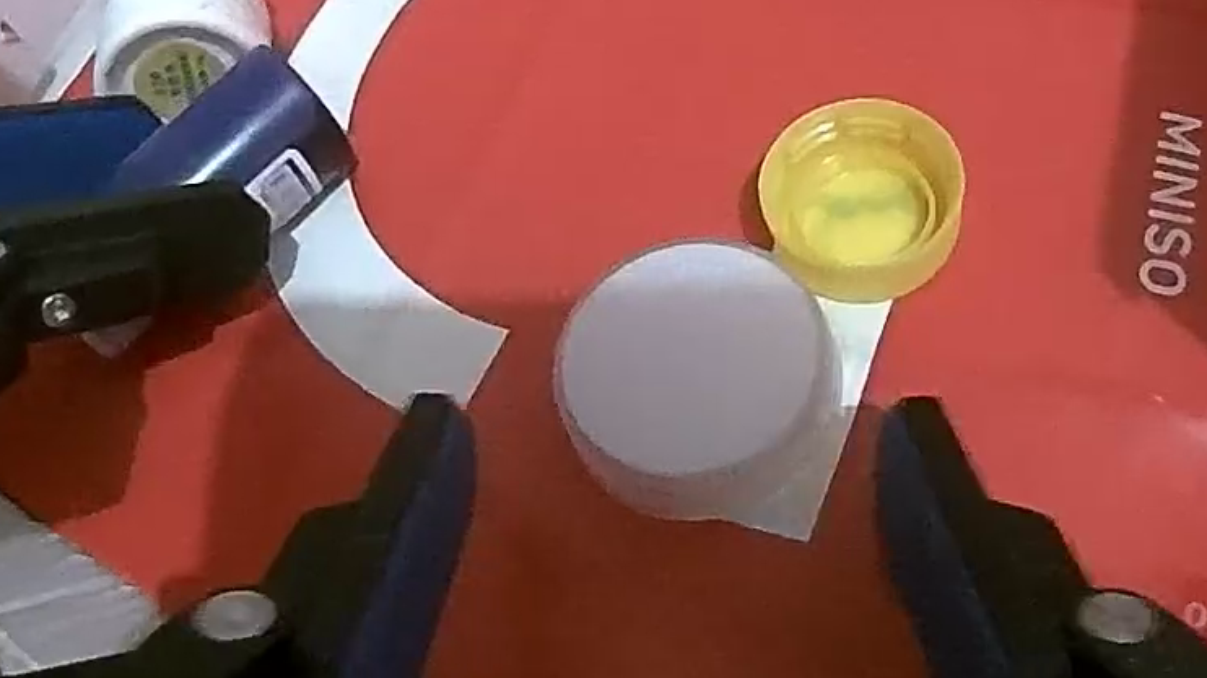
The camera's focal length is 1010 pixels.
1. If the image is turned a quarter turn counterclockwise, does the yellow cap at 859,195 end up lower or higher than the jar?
higher
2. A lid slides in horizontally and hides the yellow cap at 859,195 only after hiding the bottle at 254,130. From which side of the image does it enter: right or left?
left
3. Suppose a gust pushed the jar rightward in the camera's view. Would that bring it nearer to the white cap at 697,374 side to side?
yes
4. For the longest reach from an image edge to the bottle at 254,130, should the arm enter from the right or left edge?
right
